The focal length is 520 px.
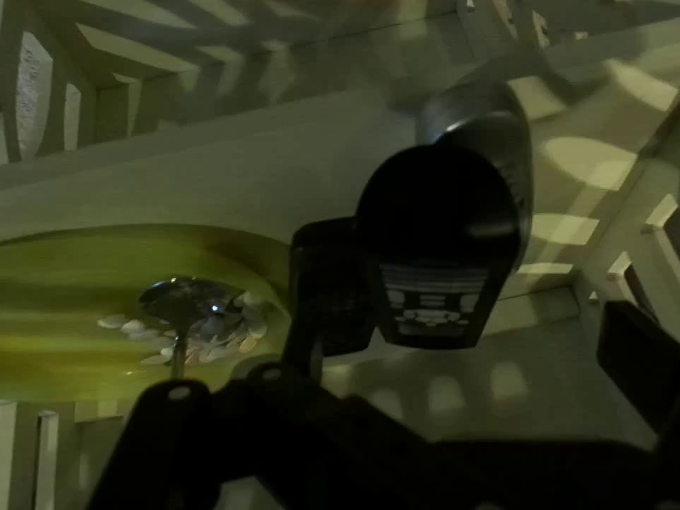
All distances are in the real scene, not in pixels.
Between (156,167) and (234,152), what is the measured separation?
1.14 inches

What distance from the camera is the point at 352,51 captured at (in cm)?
52.5

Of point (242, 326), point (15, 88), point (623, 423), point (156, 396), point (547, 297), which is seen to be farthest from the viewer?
point (15, 88)

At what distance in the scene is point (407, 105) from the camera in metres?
0.182

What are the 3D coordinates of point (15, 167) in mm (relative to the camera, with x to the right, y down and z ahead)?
(-116, -31, 193)

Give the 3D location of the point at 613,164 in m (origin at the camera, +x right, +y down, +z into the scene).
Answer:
(0.128, -0.043, 0.238)

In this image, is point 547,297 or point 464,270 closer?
point 464,270

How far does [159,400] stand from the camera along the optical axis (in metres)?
0.106

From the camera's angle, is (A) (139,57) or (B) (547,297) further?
(A) (139,57)

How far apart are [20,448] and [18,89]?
0.269 metres

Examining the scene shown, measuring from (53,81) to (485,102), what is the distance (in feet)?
1.425

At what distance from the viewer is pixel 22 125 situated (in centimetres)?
40.8

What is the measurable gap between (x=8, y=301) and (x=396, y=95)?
20.2cm

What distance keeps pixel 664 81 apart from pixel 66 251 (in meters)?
0.245

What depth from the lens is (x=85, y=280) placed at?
23.9 cm

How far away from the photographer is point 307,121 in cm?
18.5

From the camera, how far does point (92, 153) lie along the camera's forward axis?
0.626 ft

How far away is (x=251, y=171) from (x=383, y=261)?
2.76 inches

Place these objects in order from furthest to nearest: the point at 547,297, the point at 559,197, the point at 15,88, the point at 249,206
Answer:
the point at 15,88 > the point at 547,297 > the point at 559,197 > the point at 249,206

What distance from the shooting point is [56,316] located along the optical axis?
0.268 metres

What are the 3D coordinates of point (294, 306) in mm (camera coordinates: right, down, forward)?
(-24, 27, 275)

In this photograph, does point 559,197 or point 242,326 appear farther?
point 242,326

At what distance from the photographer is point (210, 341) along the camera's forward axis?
1.039ft
